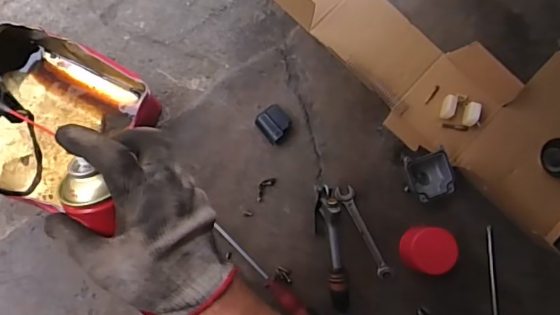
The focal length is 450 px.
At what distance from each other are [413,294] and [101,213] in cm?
49.2

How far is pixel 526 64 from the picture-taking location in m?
0.75

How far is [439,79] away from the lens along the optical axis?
2.356 feet

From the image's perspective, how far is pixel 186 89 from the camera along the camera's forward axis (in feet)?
2.27

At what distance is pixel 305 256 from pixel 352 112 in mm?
230

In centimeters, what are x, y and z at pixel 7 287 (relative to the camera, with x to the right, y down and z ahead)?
(-38.2, 18.4, 60.8)

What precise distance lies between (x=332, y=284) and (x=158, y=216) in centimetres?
35.4

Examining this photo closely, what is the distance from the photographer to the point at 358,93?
2.313 feet

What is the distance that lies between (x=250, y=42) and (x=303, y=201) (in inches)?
10.23

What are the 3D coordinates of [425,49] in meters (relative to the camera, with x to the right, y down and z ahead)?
(0.226, -0.166, 0.723)

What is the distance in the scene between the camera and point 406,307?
0.65m

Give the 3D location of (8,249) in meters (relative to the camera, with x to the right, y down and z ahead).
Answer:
(-0.386, 0.132, 0.620)

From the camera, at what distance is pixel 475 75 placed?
699 millimetres

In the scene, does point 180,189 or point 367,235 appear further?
point 367,235

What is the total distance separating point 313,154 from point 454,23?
31.7 cm

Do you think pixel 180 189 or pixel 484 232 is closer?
pixel 180 189

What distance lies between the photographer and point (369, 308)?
2.130 feet

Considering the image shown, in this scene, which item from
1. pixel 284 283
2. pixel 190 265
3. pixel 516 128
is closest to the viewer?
pixel 190 265

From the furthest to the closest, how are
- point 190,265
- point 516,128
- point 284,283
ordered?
1. point 516,128
2. point 284,283
3. point 190,265

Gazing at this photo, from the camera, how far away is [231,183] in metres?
0.66

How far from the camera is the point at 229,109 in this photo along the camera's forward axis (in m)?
0.68

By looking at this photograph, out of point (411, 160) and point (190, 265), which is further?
point (411, 160)

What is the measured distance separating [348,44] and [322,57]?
0.147 ft
